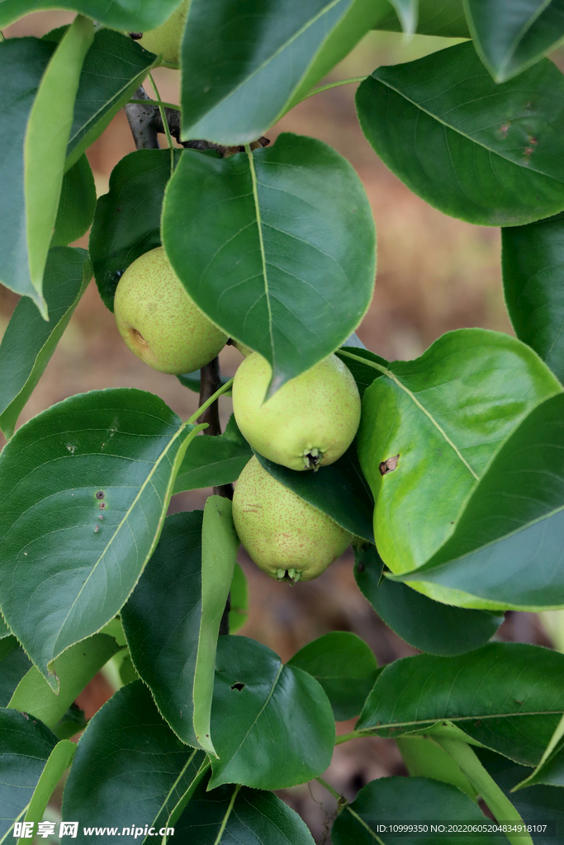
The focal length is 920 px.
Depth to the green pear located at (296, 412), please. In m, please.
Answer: It's 0.331 m away.
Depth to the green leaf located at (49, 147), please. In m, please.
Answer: It's 0.288 m away.
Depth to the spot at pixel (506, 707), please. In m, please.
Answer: It's 0.403 m away.
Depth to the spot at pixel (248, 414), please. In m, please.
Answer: It's 0.338 m away.
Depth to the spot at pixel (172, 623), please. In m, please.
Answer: It's 0.388 m away.
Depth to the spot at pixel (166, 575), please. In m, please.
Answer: It's 0.401 m away.
